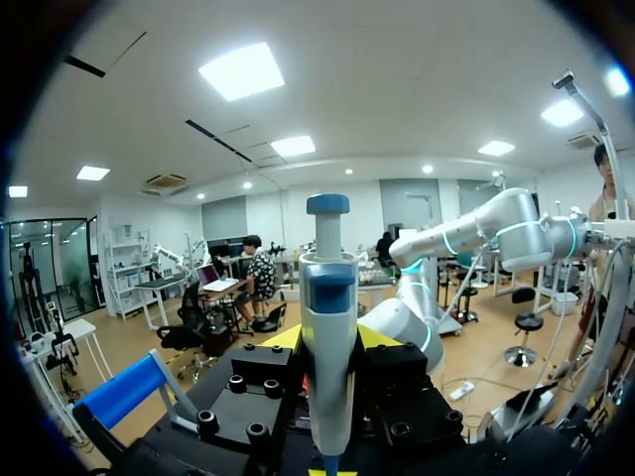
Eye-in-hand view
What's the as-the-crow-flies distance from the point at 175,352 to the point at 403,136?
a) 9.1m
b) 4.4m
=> b
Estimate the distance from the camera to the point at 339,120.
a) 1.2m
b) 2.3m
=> b
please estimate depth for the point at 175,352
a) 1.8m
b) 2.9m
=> a
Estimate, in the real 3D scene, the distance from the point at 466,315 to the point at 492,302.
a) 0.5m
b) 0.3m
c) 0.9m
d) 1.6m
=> c
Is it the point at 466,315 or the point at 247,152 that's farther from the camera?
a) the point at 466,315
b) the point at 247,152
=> b
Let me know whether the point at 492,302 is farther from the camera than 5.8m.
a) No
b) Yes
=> a
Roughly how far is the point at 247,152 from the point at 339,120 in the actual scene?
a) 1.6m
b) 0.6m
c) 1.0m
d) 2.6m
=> a
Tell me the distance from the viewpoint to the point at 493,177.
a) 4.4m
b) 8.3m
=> a
